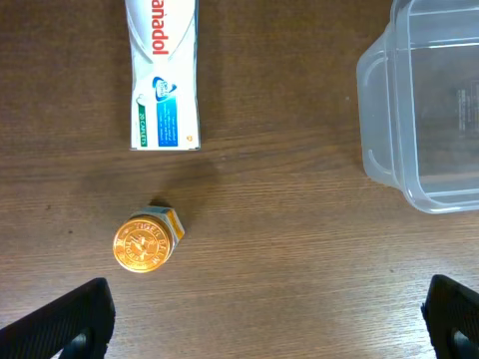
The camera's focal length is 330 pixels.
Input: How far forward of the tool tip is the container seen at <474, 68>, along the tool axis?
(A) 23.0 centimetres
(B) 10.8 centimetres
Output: (A) 23.0 centimetres
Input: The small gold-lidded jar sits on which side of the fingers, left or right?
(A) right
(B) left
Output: (B) left
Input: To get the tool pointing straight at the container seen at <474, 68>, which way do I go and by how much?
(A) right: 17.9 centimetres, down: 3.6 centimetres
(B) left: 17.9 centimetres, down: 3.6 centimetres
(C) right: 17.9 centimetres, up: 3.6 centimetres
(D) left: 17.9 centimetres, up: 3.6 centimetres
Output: (C) right: 17.9 centimetres, up: 3.6 centimetres
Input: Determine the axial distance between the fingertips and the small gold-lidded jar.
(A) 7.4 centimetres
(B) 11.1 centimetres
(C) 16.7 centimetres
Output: (B) 11.1 centimetres
